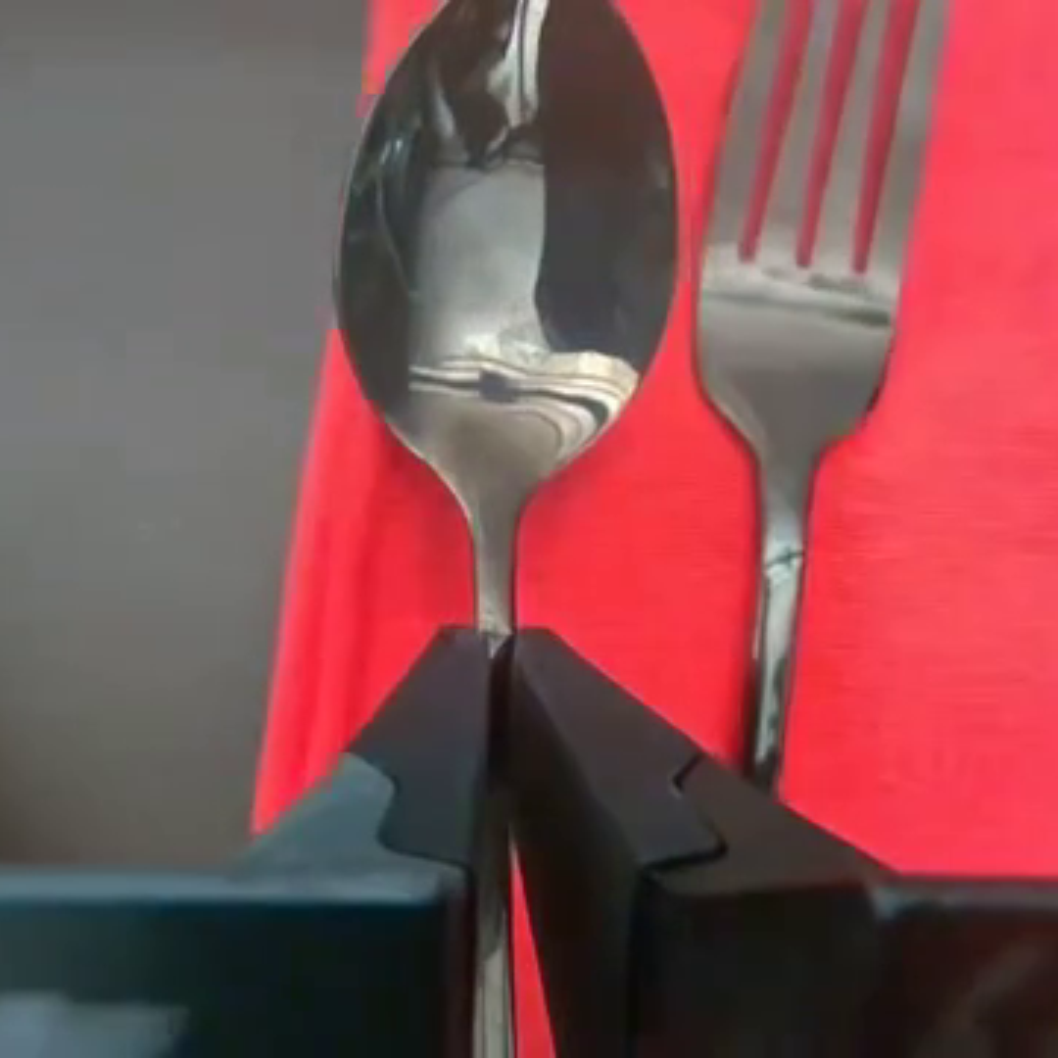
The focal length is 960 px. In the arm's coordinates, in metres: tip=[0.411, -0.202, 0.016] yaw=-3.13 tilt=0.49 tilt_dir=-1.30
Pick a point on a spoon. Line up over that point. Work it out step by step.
Spoon: pixel (509, 201)
Going straight down, the gripper lands at: (509, 683)
Offset right in the picture: about 0.002 m
Offset up in the picture: about 0.056 m
Picture right, in the arm's axes = (cos(yaw), sin(yaw)) = (cos(-3.13), sin(-3.13)) = (-1.000, -0.012)
Picture up, in the arm's axes = (-sin(yaw), cos(yaw)) = (0.012, -1.000)
Move = offset right * picture right + offset up * picture up = 0.002 * (-1.000, -0.012) + 0.056 * (0.012, -1.000) = (-0.001, -0.056) m
Target = tip + move = (0.411, -0.202) + (-0.001, -0.056) = (0.410, -0.258) m
Distance to move = sqrt((-0.001)^2 + (-0.056)^2) = 0.056 m
Lined up before the move (within 0.02 m)? 0.056 >= 0.02, so no
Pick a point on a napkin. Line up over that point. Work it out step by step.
Napkin: pixel (1038, 733)
Going straight down, the gripper lands at: (509, 683)
Offset right in the picture: about 0.067 m
Offset up in the picture: about -0.006 m
Picture right, in the arm's axes = (cos(yaw), sin(yaw)) = (cos(-3.13), sin(-3.13)) = (-1.000, -0.012)
Picture up, in the arm's axes = (-sin(yaw), cos(yaw)) = (0.012, -1.000)
Move = offset right * picture right + offset up * picture up = 0.067 * (-1.000, -0.012) + (-0.006) * (0.012, -1.000) = (-0.067, 0.005) m
Target = tip + move = (0.411, -0.202) + (-0.067, 0.005) = (0.344, -0.197) m
Distance to move = sqrt((-0.067)^2 + 0.005^2) = 0.067 m
Lined up before the move (within 0.02 m)? 0.067 >= 0.02, so no
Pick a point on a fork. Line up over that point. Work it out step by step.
Fork: pixel (836, 77)
Going straight down, the gripper lands at: (509, 683)
Offset right in the picture: about 0.045 m
Offset up in the picture: about 0.081 m
Picture right, in the arm's axes = (cos(yaw), sin(yaw)) = (cos(-3.13), sin(-3.13)) = (-1.000, -0.012)
Picture up, in the arm's axes = (-sin(yaw), cos(yaw)) = (0.012, -1.000)
Move = offset right * picture right + offset up * picture up = 0.045 * (-1.000, -0.012) + 0.081 * (0.012, -1.000) = (-0.044, -0.082) m
Target = tip + move = (0.411, -0.202) + (-0.044, -0.082) = (0.367, -0.284) m
Distance to move = sqrt((-0.044)^2 + (-0.082)^2) = 0.093 m
Lined up before the move (within 0.02 m)? 0.093 >= 0.02, so no
